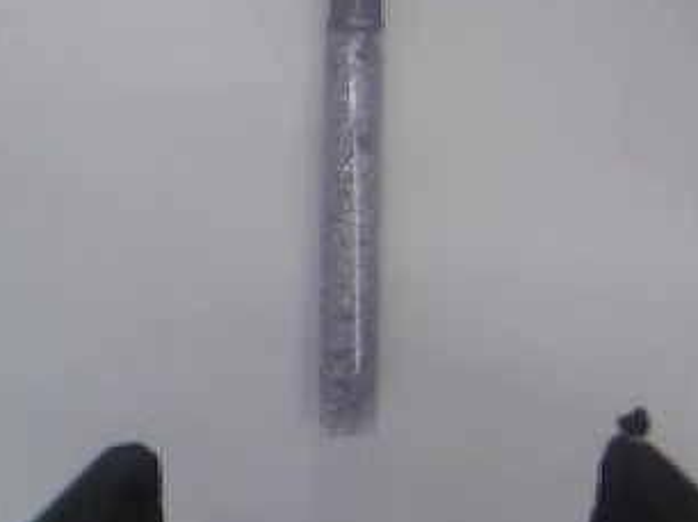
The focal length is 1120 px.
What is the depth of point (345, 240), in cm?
26.5
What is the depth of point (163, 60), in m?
0.268
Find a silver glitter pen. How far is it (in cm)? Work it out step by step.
Location: (352, 30)
Opposite edges: (322, 160), (379, 161)
Size in pixels = sqrt((379 - 322)^2 + (161 - 160)^2) = 57 px
Physical size ≈ 1.4 cm
Depth = focal length * physical size / size in pixels = 1120 * 1.4 / 57 = 27.5 cm
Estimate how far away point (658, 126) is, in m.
0.281
